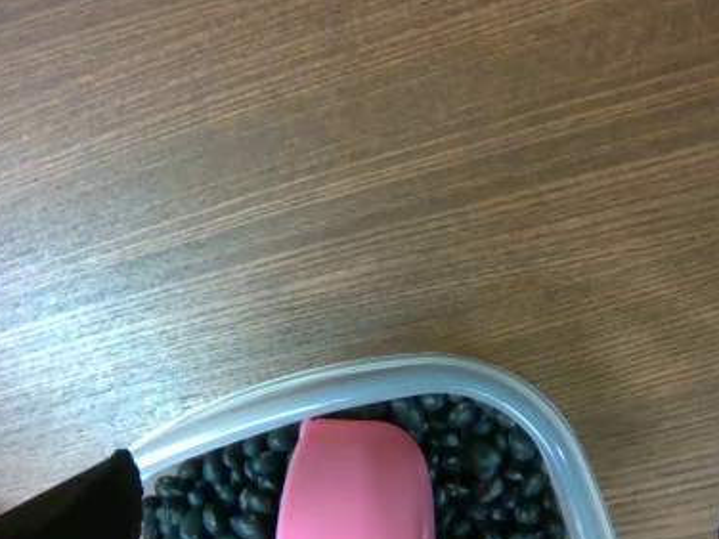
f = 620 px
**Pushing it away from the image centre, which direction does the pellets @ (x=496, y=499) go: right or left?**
right

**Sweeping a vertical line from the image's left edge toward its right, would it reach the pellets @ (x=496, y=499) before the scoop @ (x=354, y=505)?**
no

